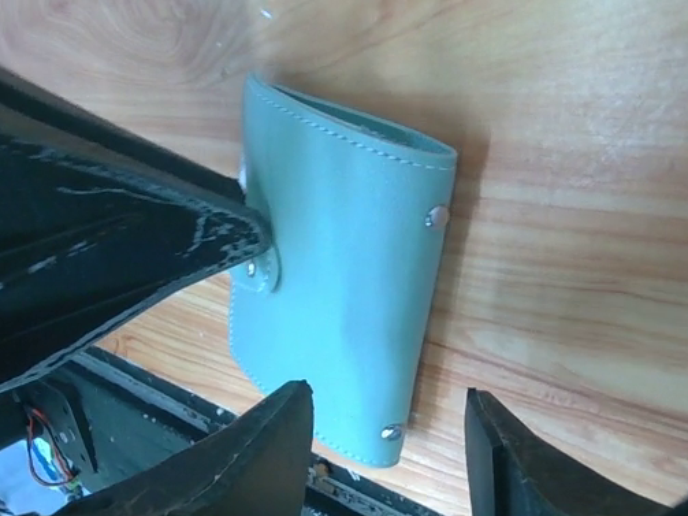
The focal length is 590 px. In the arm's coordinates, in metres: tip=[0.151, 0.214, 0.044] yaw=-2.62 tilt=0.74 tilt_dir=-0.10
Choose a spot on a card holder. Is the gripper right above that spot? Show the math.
Card holder: at (349, 177)
Where the gripper would land: (455, 346)
Offset right in the image: about -0.016 m
Offset up in the image: about 0.052 m
Image right, in the arm's axes = (cos(yaw), sin(yaw)) = (cos(-2.62), sin(-2.62)) = (-0.867, -0.498)
Image up, in the arm's axes = (-sin(yaw), cos(yaw)) = (0.498, -0.867)
Move = offset right * image right + offset up * image up = -0.016 * (-0.867, -0.498) + 0.052 * (0.498, -0.867) = (0.040, -0.037) m
Goal = tip + move = (0.151, 0.214) + (0.040, -0.037) = (0.191, 0.177) m
Length of the move = sqrt(0.040^2 + (-0.037)^2) = 0.054 m
Lined up (within 0.02 m)? 0.054 >= 0.02, so no
